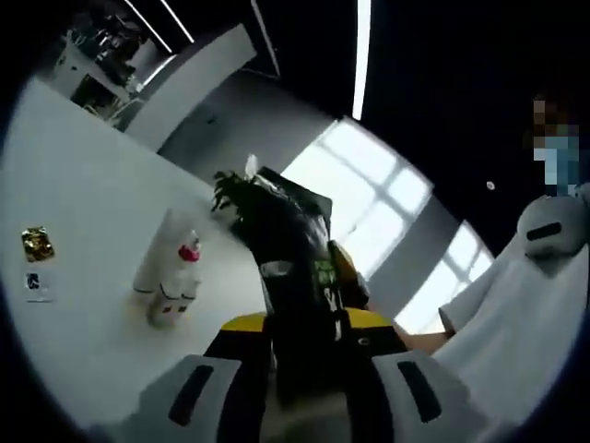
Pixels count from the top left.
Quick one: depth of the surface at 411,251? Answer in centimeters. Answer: Roughly 222.4 cm.
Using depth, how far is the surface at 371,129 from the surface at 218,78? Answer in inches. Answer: Roughly 96.6 in.
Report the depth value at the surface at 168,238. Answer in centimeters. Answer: Roughly 22.1 cm.
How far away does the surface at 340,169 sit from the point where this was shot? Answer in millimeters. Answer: Roughly 2550 mm.
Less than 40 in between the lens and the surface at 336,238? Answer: No.
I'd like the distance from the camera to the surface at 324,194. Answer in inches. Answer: Roughly 99.3 in.
